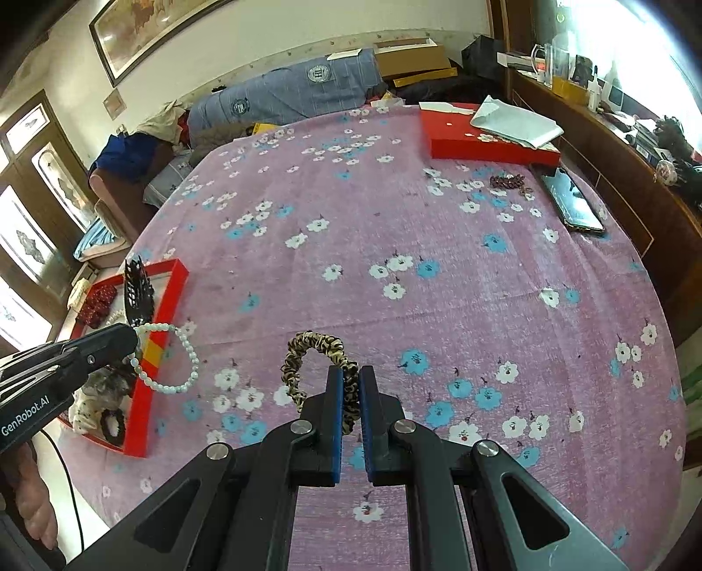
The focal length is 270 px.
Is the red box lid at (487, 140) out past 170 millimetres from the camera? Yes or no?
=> Yes.
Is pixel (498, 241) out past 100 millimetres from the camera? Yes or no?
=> Yes.
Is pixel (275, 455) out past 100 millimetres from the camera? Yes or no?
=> No.
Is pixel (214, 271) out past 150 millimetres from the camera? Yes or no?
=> Yes.
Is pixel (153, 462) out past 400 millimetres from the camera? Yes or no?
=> No.
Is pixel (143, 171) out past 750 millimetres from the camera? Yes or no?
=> Yes.
